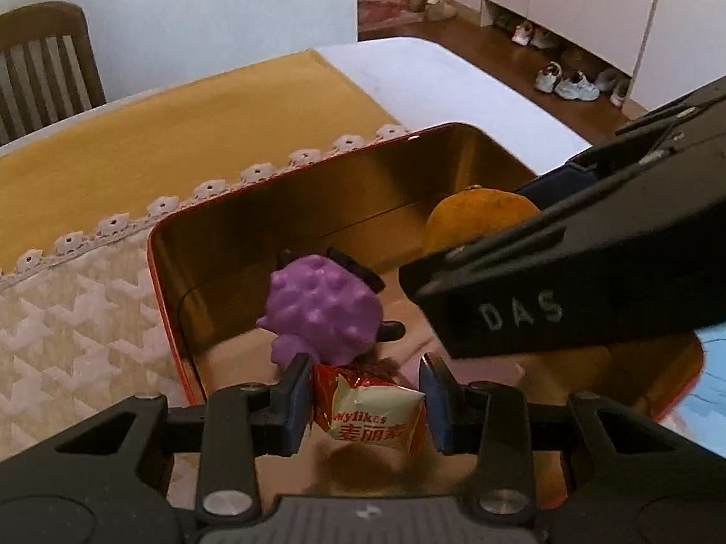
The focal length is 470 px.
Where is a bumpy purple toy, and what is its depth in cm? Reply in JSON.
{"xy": [324, 313], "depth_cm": 18.3}
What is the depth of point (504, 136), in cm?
36.0
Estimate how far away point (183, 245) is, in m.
0.212
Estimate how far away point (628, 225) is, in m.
0.066
